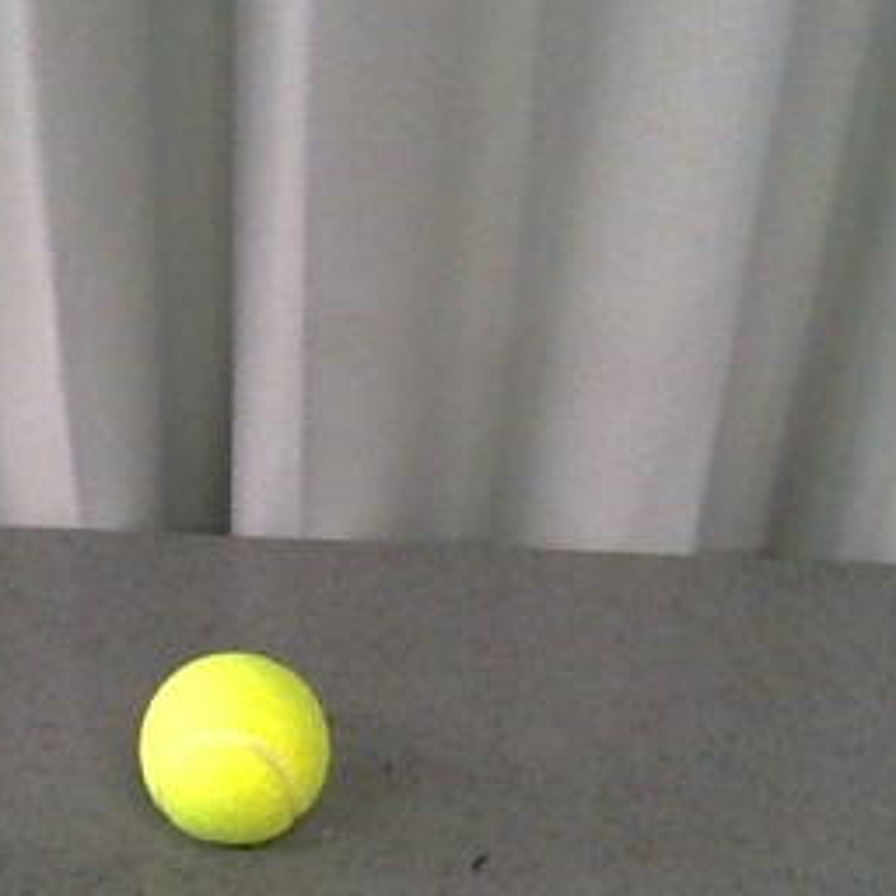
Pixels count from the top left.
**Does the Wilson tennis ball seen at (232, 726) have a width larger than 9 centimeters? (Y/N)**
N

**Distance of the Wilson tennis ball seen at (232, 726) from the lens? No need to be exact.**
Roughly 48 centimeters from the viewpoint.

